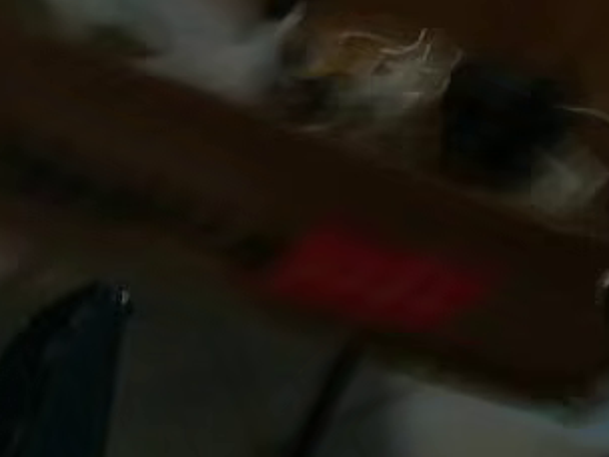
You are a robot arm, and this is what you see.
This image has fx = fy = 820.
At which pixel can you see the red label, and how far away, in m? [379, 283], 0.414 m
